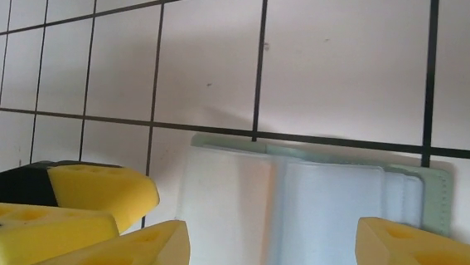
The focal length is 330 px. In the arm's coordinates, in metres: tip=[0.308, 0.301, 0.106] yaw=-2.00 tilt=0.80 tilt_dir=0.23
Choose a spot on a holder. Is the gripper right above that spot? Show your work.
Holder: at (315, 219)
Where the gripper would land: (366, 200)
Offset right in the image: about -0.030 m
Offset up in the image: about -0.011 m
Image right, in the arm's axes = (cos(yaw), sin(yaw)) = (cos(-2.00), sin(-2.00)) = (-0.416, -0.909)
Image up, in the arm's axes = (-sin(yaw), cos(yaw)) = (0.909, -0.416)
Move = offset right * image right + offset up * image up = -0.030 * (-0.416, -0.909) + (-0.011) * (0.909, -0.416) = (0.002, 0.032) m
Goal = tip + move = (0.308, 0.301) + (0.002, 0.032) = (0.310, 0.333) m
Distance to move = sqrt(0.002^2 + 0.032^2) = 0.032 m
Lined up (within 0.02 m)? 0.032 >= 0.02, so no
